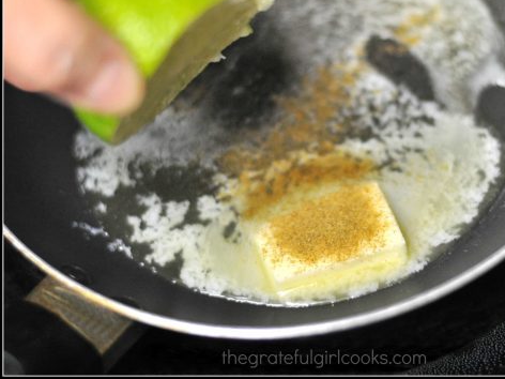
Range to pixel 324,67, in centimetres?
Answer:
Approx. 35 centimetres.
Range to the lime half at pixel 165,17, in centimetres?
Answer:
Approx. 25 centimetres.
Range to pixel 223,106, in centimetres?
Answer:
Approx. 34 centimetres.
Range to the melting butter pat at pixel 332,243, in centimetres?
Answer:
Approx. 30 centimetres.
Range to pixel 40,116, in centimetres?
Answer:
Approx. 32 centimetres.
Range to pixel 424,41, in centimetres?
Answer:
Approx. 35 centimetres.
